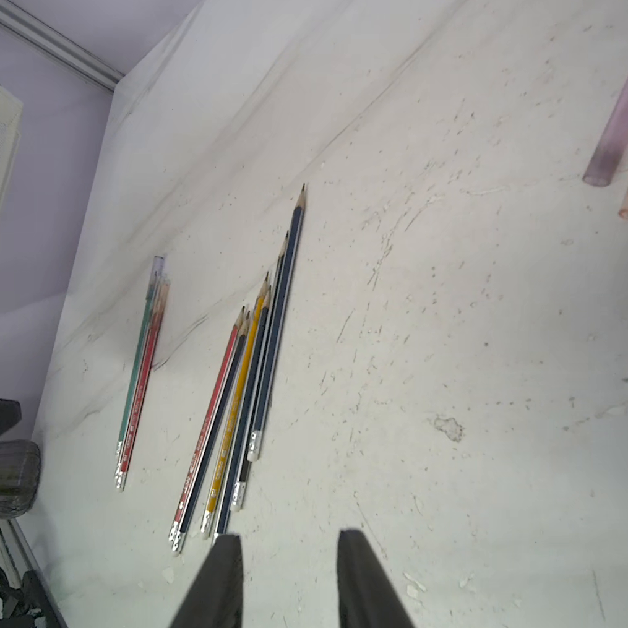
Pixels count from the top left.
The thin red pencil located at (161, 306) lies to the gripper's left.
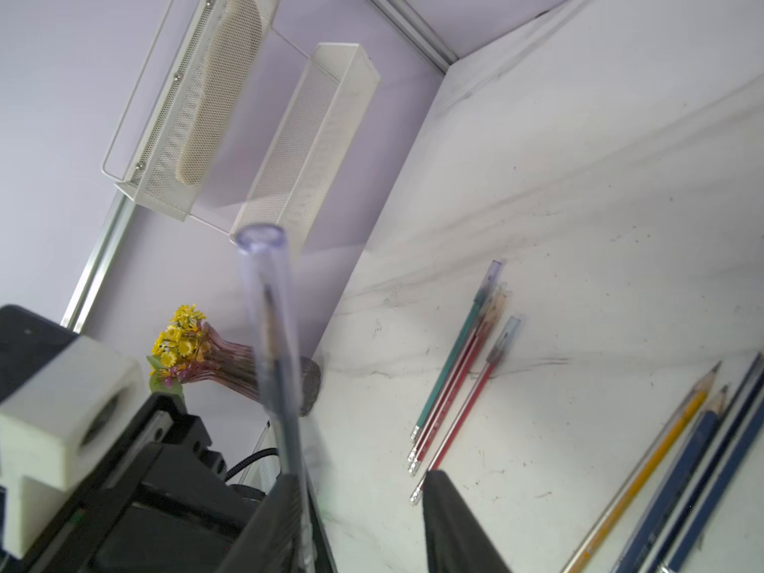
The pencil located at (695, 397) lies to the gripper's right.
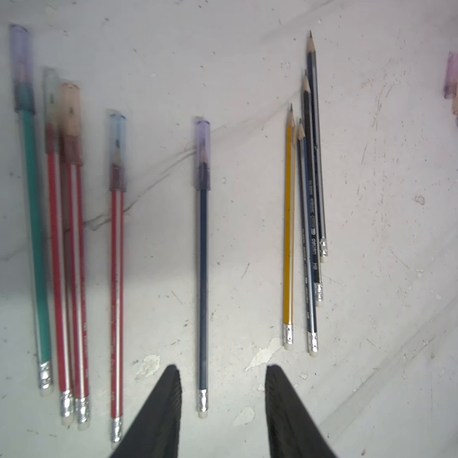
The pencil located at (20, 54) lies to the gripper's left.
